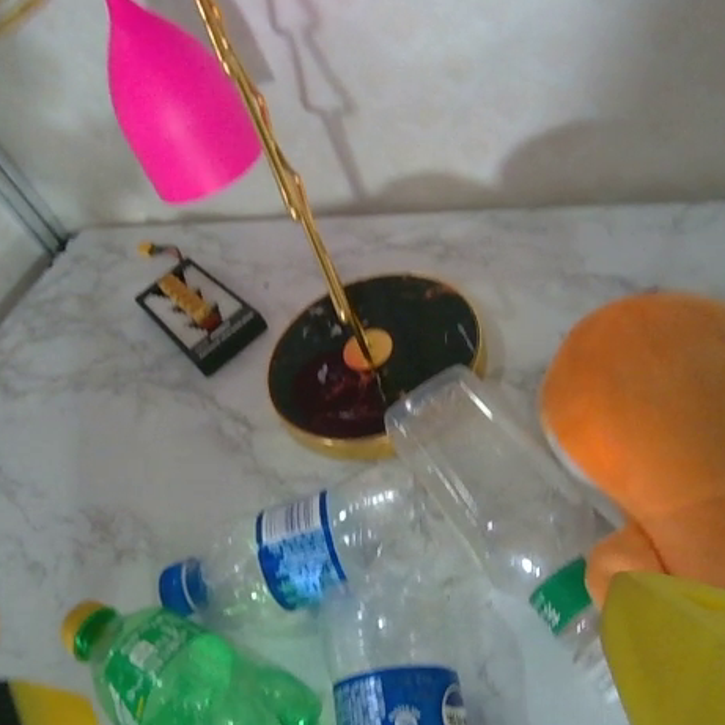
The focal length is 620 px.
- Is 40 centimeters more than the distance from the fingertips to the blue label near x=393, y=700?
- Yes.
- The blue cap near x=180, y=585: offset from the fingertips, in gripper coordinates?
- Left by 6.6 centimeters; down by 18.3 centimeters; forward by 19.0 centimeters.
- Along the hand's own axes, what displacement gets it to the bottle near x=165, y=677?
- Left by 6.2 centimeters; down by 18.1 centimeters; forward by 13.0 centimeters.
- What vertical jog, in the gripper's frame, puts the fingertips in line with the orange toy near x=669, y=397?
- Down by 4.7 centimeters.
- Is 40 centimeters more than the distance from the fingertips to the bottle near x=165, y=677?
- Yes.
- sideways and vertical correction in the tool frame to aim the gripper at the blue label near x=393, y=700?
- Right by 3.8 centimeters; down by 15.4 centimeters.
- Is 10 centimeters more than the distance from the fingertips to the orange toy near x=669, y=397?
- No.
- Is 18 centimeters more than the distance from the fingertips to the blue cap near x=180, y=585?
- No.
